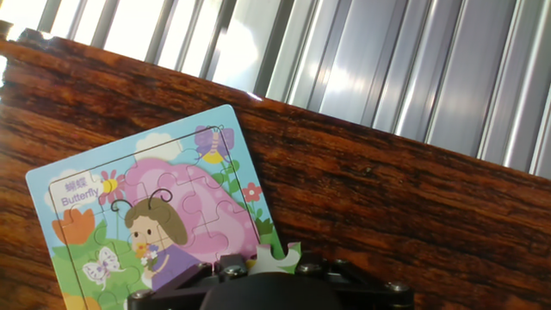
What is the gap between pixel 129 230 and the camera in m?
0.263

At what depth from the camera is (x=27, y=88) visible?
0.275 m

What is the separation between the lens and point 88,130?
274 mm

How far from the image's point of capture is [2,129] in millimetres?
273

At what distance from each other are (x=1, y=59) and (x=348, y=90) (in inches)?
9.78

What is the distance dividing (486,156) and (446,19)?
0.104m

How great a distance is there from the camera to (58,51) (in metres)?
0.277

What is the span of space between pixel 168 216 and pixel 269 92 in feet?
0.366

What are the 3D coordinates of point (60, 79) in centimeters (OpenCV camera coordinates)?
(-15.4, -5.1, 27.6)

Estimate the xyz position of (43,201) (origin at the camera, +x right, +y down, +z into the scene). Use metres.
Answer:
(-0.160, 0.034, 0.266)

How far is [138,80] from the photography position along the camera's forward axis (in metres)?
0.277

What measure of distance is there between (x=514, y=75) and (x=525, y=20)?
0.142 feet

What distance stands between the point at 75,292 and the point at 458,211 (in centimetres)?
26.7

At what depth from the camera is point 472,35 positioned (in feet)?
0.940

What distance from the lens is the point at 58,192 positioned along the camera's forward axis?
0.872 ft

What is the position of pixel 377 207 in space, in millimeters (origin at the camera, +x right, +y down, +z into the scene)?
(70, 40, 273)

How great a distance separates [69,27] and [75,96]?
0.051 metres

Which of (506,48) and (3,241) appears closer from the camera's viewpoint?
(3,241)

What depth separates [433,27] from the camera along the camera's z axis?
0.941 feet
